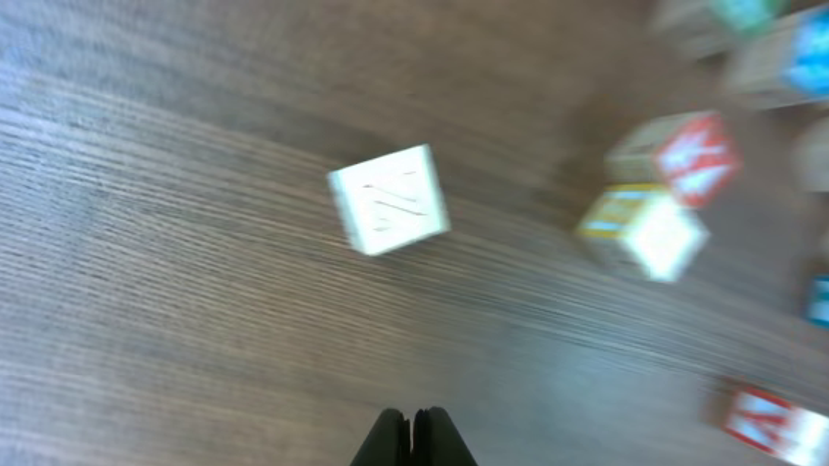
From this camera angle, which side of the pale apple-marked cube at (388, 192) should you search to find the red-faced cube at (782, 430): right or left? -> Right
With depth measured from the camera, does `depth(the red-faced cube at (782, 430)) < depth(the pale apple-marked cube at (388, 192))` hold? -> No
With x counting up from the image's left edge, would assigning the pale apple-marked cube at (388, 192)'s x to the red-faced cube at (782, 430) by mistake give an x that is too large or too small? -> Too small
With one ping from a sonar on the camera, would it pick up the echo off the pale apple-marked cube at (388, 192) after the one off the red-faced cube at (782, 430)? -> No
